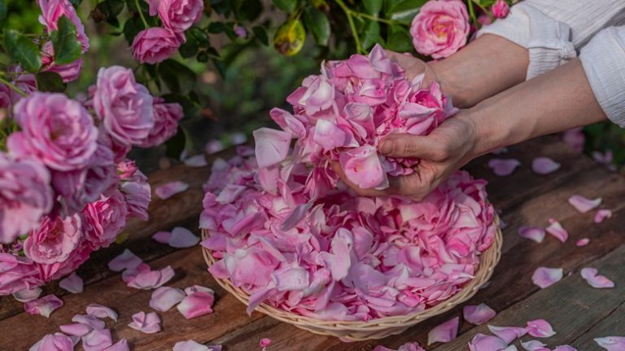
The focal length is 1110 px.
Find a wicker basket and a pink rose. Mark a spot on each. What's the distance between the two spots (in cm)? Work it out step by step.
Wicker basket: pixel (382, 322), depth ≈ 127.7 cm
Pink rose: pixel (53, 131), depth ≈ 102.8 cm
Offset in the image plane ≈ 38.5 cm
Depth offset = 127.7 − 102.8 = 24.9 cm
Distance = √(offset in the image plane² + depth offset²) = √(38.5² + 24.9²) = 45.9 cm
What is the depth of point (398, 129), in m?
1.300
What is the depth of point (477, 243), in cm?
142.4
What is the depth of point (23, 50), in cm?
116.7
